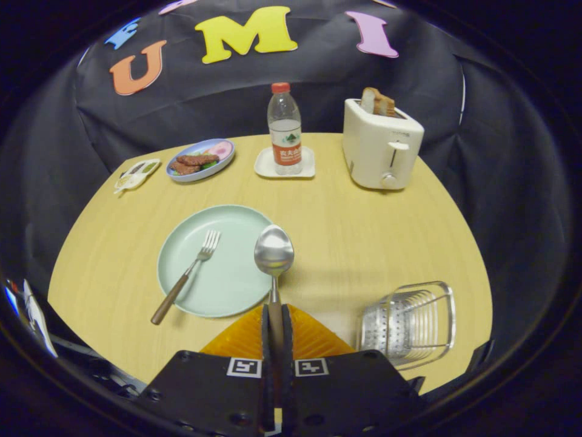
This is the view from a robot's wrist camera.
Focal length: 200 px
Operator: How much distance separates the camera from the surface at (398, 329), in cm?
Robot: Looks like 17.8 centimeters.
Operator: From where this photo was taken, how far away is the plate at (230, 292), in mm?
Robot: The depth is 249 millimeters.
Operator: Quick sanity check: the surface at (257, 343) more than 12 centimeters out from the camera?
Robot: no
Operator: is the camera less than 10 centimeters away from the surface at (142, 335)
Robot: no
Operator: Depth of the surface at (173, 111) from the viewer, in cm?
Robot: Looks like 56.5 centimeters.
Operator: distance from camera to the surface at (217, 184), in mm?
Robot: It's roughly 433 millimeters from the lens.
